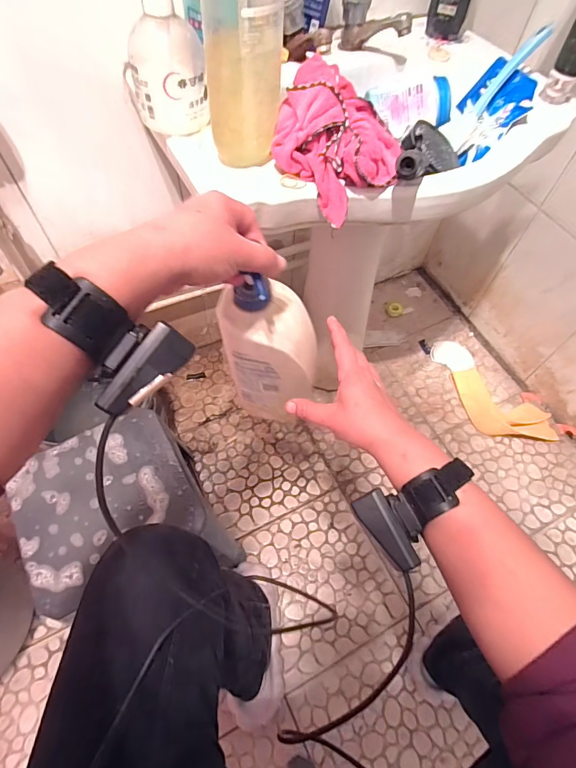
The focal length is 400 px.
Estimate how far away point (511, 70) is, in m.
0.569
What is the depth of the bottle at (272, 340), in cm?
45.9
